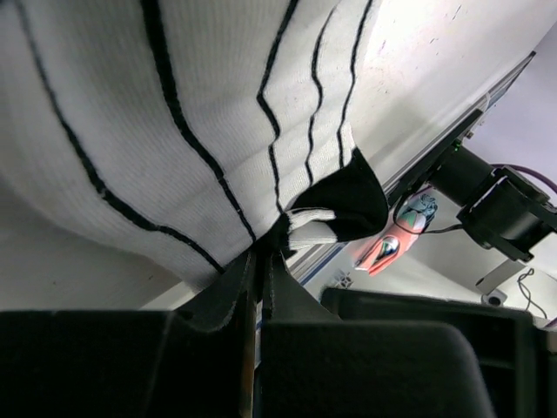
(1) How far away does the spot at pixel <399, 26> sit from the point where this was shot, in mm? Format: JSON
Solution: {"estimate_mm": 121}
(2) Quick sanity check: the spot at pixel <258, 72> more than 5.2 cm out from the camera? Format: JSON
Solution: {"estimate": true}
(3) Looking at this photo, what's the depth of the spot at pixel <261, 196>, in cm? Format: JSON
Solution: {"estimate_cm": 11.1}
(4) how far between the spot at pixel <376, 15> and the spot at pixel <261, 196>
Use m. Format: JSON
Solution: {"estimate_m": 0.063}
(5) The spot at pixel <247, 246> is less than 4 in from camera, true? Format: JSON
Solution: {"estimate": false}
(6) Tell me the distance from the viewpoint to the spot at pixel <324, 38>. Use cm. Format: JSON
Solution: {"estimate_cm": 8.1}
